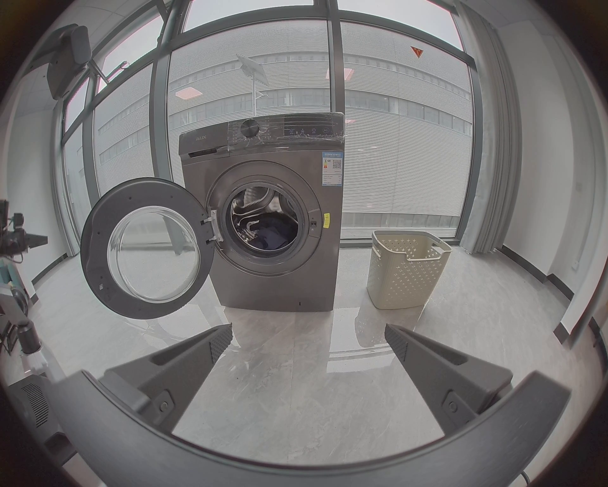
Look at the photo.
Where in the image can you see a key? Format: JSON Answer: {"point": null}
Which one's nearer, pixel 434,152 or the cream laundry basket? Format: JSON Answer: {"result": "cream laundry basket"}
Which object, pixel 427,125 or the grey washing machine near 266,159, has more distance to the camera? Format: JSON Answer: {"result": "pixel 427,125"}
